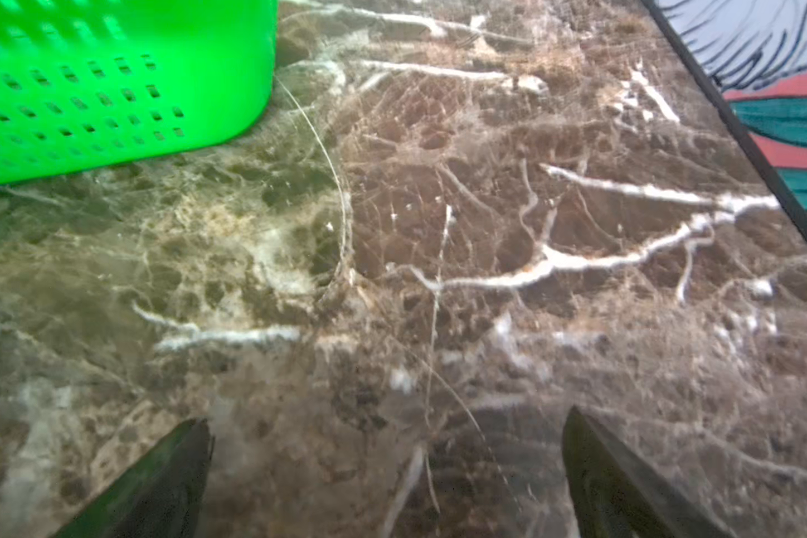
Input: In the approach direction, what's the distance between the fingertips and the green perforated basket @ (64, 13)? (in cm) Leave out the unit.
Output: 4.9
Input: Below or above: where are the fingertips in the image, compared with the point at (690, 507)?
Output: above
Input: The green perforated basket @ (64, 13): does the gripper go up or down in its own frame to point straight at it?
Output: up
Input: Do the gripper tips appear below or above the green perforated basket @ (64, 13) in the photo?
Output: below
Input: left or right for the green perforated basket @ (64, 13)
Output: left
